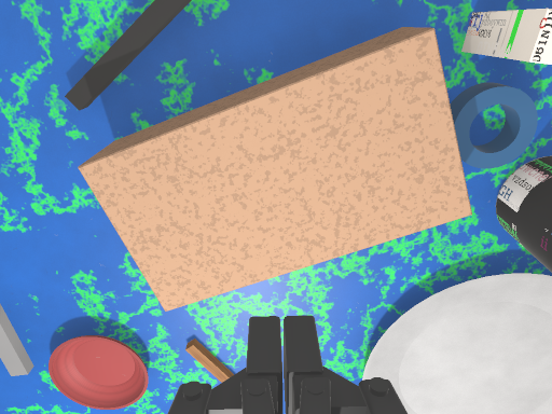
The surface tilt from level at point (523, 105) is 0 degrees.
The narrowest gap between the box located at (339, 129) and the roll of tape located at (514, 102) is 1.0 cm.
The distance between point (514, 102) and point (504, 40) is 5.7 cm.
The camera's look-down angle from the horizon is 66 degrees.
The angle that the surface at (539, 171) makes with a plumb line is 0 degrees.
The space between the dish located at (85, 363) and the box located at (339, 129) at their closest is 8.8 cm.
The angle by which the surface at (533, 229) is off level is 90 degrees.
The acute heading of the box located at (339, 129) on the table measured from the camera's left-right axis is 21 degrees.
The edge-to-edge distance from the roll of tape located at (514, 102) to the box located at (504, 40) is 1.6 cm.
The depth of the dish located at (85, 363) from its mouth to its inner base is 1.3 cm.
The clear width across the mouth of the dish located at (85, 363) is 8.1 cm.
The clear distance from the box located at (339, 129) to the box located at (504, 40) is 3.2 cm.
